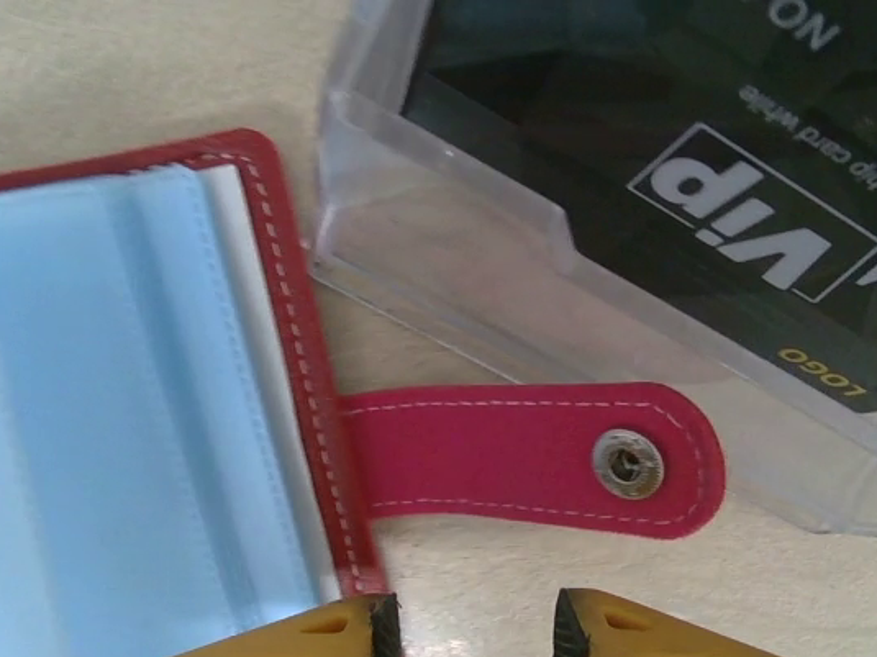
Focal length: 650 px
Is the pocketed grey credit card to the gripper's left or to its right?
right
Up or down relative to the camera picture to get the arm pointing at the pocketed grey credit card?
up
